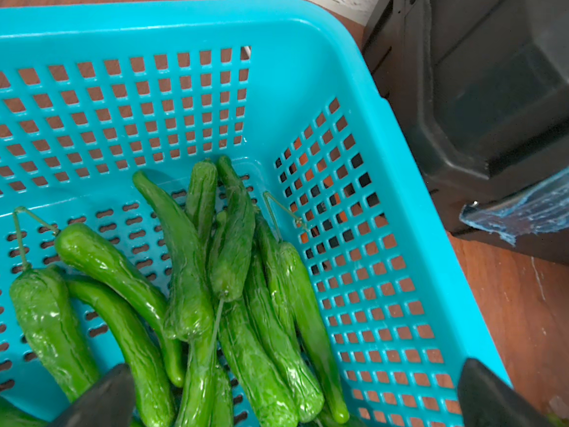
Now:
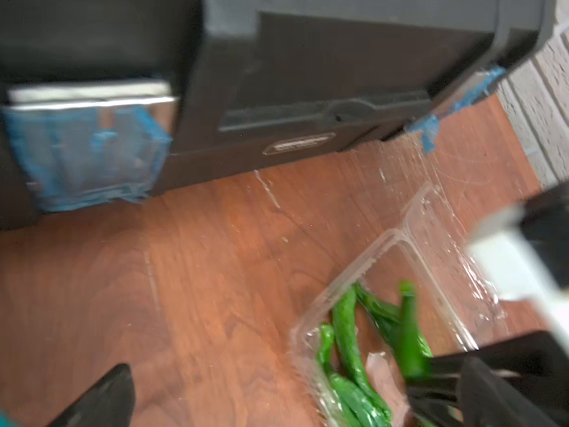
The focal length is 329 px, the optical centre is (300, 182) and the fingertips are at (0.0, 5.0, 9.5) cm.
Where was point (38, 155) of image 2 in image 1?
[540, 193]
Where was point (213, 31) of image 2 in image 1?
out of view
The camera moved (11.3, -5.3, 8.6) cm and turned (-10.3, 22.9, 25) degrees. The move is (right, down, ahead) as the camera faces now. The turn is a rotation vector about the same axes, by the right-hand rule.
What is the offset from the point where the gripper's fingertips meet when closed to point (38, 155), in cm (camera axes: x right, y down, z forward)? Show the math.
In image 1: (540, 193)
Lens distortion: small
With the camera's turn undone = (540, 193) rotated by (10.3, -22.9, -25) degrees = (358, 75)
Shift in x = 358 - 38 = 320 px
Pixels from centre = 358 - 300 = 58 px
Depth = (focal length * move right - pixels from centre * move ahead) / shift = (329 * 11.3 - 58 * 8.6) / 320 = (3717.7 - 498.8) / 320 = 3218.9 / 320 = 10.1 cm
Right of the camera = (x - centre x) * depth / focal length = (38 - 300) * 10.1 / 329 = -8.0 cm
Down from the camera = (y - centre y) * depth / focal length = (155 - 182) * 10.1 / 329 = -0.8 cm
Offset = (right, down, depth) - fingertips = (-8.0, -0.8, 10.1) - (0.0, 5.0, 9.5) = (-8.0, -5.8, 0.6) cm
Would closing now pinch that exact spot? no
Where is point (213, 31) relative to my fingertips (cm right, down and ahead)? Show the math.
In image 1: out of view, so can't triangulate
Estimated depth ~ 9.4 cm
Right of the camera ~ -2.5 cm
Down from the camera ~ -4.0 cm
Offset = (right, down, depth) - fingertips = (-2.5, -4.0, 9.4) - (0.0, 5.0, 9.5) = (-2.5, -9.0, -0.1) cm
Would closing now pinch that exact spot? no
